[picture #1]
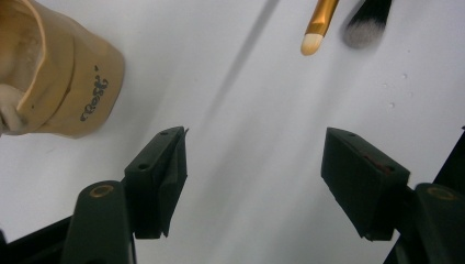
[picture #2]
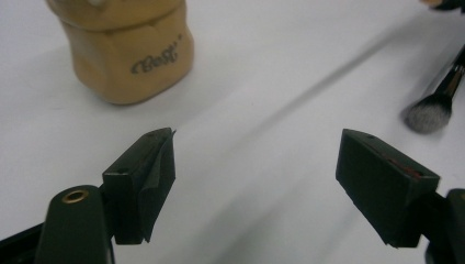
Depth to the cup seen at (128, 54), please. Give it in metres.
0.138 metres

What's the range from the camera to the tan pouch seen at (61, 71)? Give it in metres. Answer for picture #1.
0.126 metres

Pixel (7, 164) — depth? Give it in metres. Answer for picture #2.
0.143 metres

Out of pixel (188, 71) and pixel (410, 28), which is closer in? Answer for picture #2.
pixel (188, 71)

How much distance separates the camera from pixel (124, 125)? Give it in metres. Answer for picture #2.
0.162 metres

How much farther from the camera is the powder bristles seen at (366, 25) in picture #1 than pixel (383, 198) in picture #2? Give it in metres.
0.087 metres

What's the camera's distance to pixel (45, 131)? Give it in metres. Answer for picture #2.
0.157 metres

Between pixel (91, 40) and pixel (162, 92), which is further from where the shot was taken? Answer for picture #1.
pixel (162, 92)

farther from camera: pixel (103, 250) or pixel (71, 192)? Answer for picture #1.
pixel (71, 192)

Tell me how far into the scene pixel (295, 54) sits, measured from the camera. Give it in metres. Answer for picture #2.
0.214 metres

